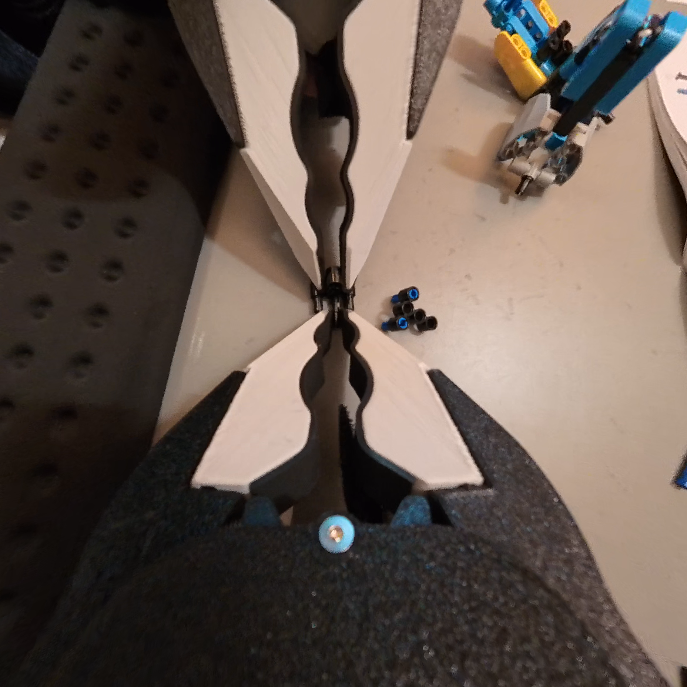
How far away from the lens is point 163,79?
15.5 centimetres

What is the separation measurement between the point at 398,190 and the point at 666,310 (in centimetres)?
16.7

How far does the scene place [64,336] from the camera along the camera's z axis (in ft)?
0.408

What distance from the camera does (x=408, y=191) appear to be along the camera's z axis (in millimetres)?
176

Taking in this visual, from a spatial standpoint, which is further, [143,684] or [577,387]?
[577,387]

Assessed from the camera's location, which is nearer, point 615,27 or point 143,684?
point 143,684

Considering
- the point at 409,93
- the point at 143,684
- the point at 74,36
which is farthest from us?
the point at 74,36

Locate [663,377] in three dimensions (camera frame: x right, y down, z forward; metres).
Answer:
(0.172, 0.018, 0.163)

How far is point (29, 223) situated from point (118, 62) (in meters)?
0.098

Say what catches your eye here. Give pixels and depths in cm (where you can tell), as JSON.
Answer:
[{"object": "dark studded mat", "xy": [81, 257], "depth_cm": 13.2}, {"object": "small black pin", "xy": [336, 314]}]

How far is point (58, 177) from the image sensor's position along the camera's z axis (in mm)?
138

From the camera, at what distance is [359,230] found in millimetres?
127

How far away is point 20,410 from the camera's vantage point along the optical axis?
4.61 inches

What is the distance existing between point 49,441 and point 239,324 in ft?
0.284

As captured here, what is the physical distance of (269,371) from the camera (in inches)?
3.70

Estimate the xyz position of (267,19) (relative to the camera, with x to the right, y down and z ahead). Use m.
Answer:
(-0.024, -0.102, 0.093)

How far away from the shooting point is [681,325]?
170 mm

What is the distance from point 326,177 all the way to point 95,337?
142mm
